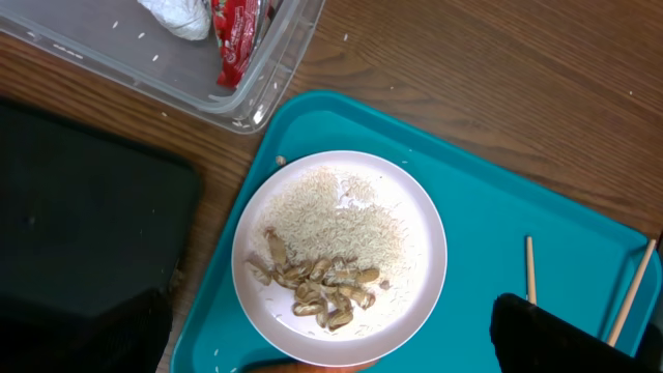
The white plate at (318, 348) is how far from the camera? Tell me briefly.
30 cm, roughly.
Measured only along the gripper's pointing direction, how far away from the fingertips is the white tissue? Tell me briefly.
21 cm from the fingertips.
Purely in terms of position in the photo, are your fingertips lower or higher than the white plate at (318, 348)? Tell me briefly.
In the photo, the fingertips appear higher than the white plate at (318, 348).
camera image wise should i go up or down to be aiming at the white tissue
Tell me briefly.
Nudge it up.
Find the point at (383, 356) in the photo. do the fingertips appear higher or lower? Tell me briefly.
In the photo, the fingertips appear higher than the point at (383, 356).
